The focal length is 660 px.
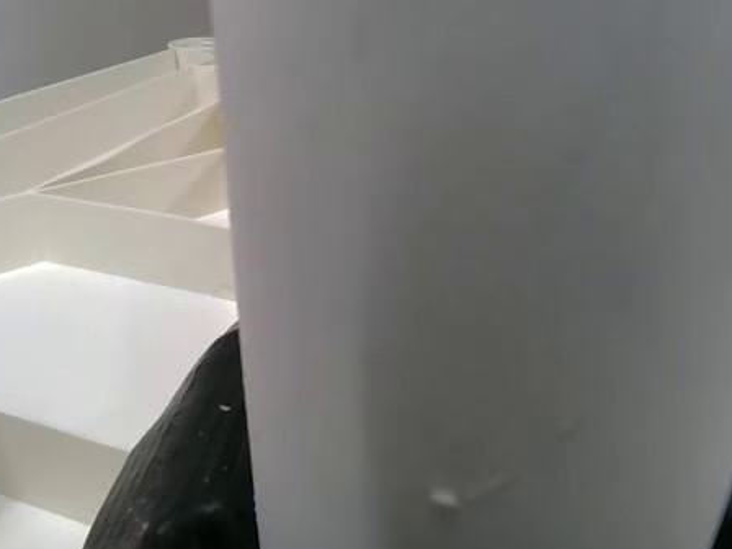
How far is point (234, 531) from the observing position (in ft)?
0.190

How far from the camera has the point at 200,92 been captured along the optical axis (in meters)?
0.428

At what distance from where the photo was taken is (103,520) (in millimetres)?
61

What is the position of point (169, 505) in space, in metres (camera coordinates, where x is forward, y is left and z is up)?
(0.057, 0.017, -0.020)

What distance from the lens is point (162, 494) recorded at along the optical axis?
0.191 feet

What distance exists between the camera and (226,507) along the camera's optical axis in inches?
2.25

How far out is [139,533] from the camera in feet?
0.183

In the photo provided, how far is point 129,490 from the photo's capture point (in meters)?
0.061

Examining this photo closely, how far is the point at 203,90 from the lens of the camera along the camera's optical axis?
0.429m

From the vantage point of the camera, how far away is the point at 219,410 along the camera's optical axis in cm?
6.5
